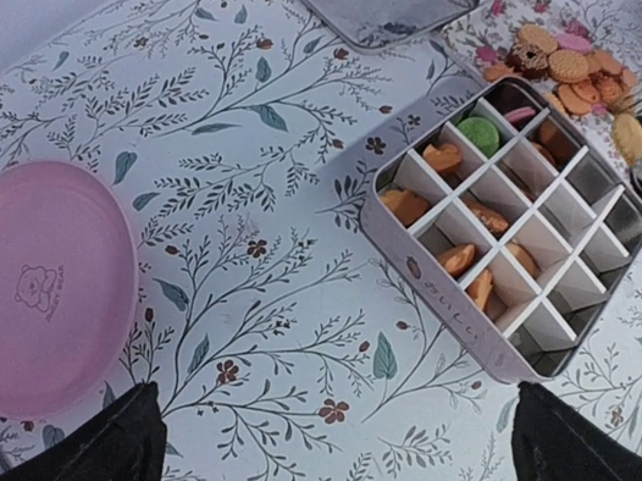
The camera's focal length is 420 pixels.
[request] Suppose the round golden cookie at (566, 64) is slid to the right in the camera's view while the gripper stays still. Relative to the gripper, is the round golden cookie moving away from it or toward it?
[reply] away from it
[request] Would turning the camera right swing it toward or away from the round golden cookie?
[reply] toward
[request] If only the right half of the picture were kept, would the pink plate at (43, 269) be cropped out?
[reply] yes
[request] In a per-half count of items, which half's total, right or left, does the pink plate at (43, 269) add to?
[reply] left
